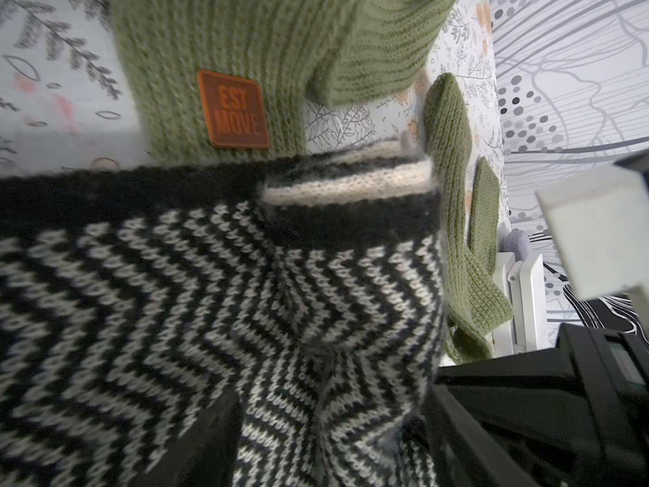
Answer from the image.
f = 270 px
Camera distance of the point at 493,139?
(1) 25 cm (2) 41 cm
(2) 41 cm
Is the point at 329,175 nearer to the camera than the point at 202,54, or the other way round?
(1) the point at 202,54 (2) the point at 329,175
(2) the point at 329,175
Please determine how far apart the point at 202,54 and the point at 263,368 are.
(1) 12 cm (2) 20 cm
(1) 12 cm
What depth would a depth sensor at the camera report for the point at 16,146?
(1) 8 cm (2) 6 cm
(1) 8 cm
